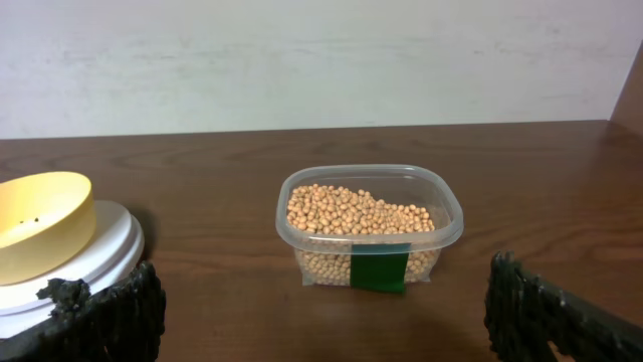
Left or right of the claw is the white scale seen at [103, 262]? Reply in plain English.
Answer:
Left, judging by the image.
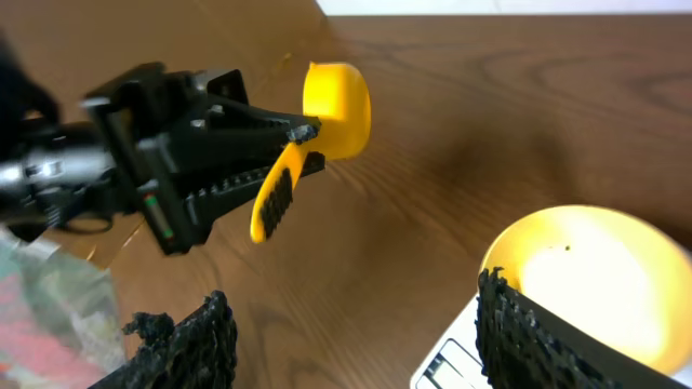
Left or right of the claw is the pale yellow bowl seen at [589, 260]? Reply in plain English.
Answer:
Right, judging by the image.
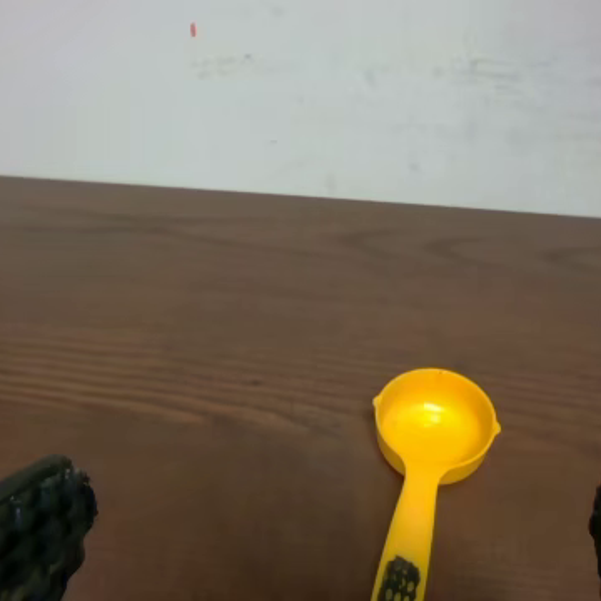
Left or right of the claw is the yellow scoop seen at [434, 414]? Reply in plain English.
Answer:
Right, judging by the image.
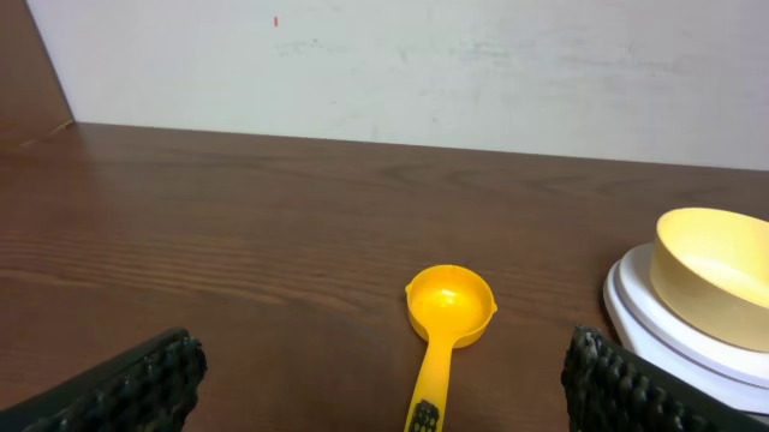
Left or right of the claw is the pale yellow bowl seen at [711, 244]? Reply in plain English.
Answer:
Right, judging by the image.
